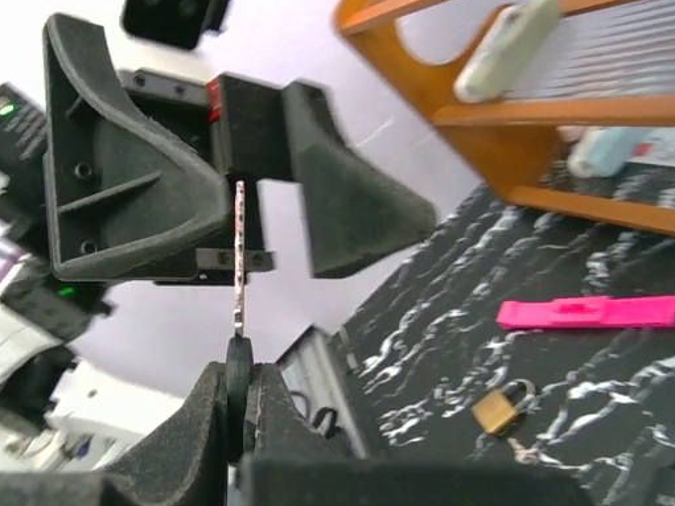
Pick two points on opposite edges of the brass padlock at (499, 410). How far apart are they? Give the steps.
Real size: about 6.1 cm
Endpoints: (481, 426), (531, 382)
Size in the image = sqrt((531 - 481)^2 + (426 - 382)^2) = 67 px
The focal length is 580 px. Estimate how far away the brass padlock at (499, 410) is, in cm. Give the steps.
Depth = focal length * real size / size in the image = 580 * 6.1 / 67 = 52.8 cm
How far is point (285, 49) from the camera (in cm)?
69.1
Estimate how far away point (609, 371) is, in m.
0.464
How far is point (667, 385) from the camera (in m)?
0.423
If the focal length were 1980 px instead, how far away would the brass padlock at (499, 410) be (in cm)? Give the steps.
Depth = focal length * real size / size in the image = 1980 * 6.1 / 67 = 180.3 cm
